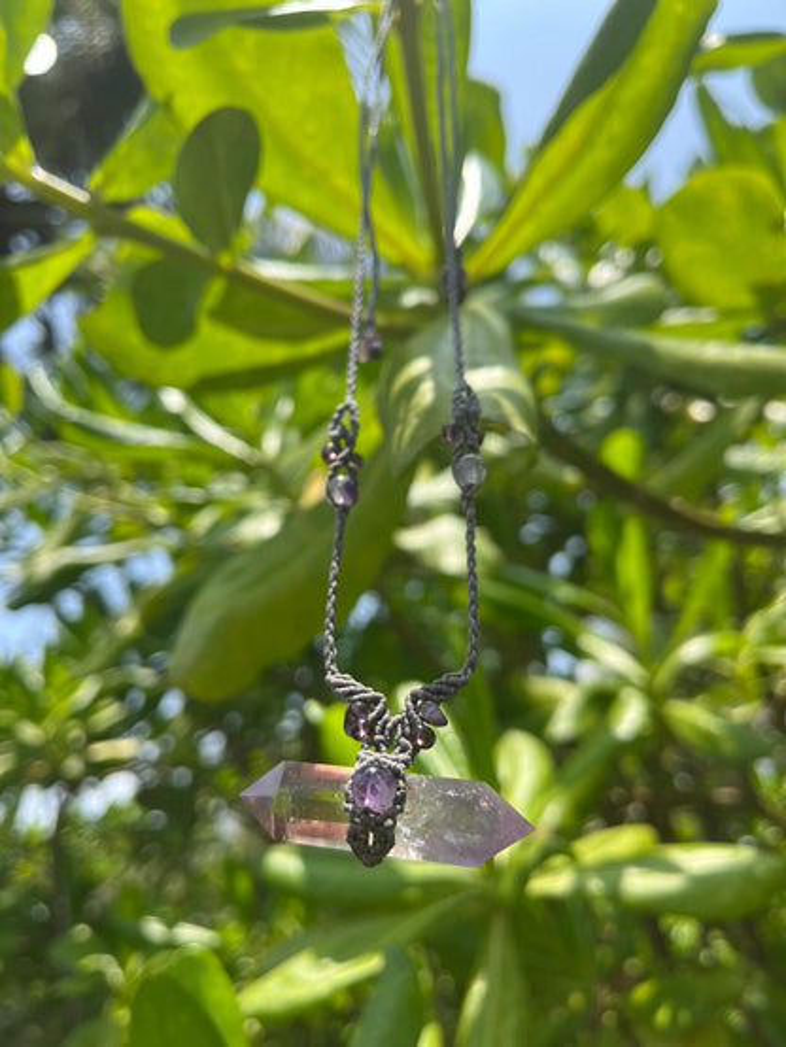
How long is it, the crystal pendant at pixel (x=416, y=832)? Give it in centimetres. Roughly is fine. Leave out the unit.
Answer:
6
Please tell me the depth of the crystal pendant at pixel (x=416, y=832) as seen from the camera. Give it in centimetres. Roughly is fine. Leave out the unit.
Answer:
33
